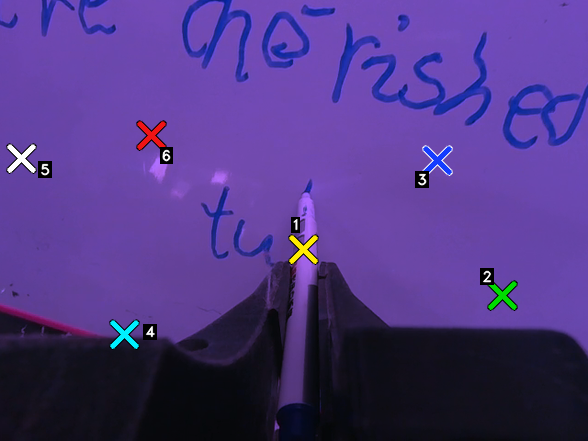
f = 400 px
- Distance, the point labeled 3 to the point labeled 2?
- 7.7 centimetres.
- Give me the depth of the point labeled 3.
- 17.9 centimetres.
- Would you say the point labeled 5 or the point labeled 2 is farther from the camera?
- The point labeled 5.
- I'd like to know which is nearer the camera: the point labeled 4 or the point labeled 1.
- The point labeled 1.
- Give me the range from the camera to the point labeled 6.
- 22.2 centimetres.
